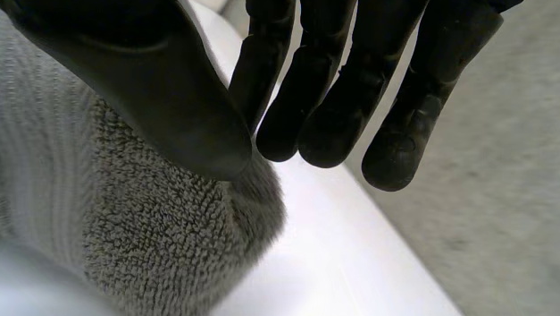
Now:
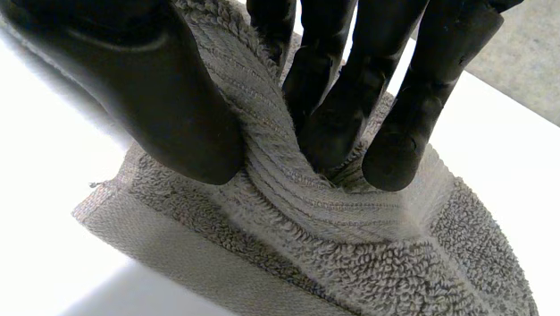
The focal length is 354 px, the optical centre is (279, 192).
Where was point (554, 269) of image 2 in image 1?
out of view
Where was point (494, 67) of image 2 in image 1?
[457, 285]
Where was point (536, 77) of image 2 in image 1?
[491, 310]
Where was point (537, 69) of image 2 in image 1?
[493, 304]
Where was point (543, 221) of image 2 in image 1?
out of view
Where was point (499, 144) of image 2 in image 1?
out of view
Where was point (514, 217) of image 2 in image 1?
out of view
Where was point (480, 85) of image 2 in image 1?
[441, 298]
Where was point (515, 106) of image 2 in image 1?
out of view
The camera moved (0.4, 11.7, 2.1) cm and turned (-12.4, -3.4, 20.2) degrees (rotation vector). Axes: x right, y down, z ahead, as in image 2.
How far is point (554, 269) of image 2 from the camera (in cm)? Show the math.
In image 1: out of view, so can't triangulate
Depth by eye ≈ 36.3 cm
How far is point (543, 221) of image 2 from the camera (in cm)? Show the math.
In image 1: out of view, so can't triangulate
Depth by eye ≈ 40.4 cm
